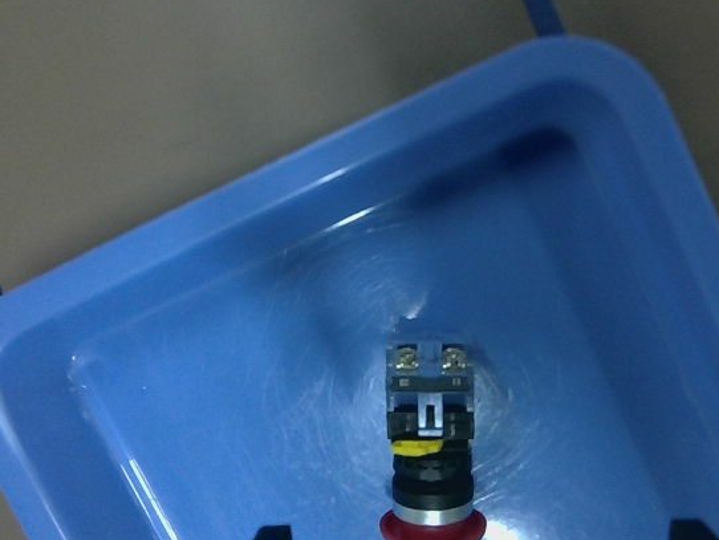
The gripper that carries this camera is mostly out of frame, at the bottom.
The gripper's remaining advance to be level with the red cap near <411, 538> is 5 cm.
The lateral offset of the red cap near <411, 538> from the gripper fingertips is 2 cm to the left.
In the camera picture, the vertical way to aim at the red cap near <411, 538> is down.
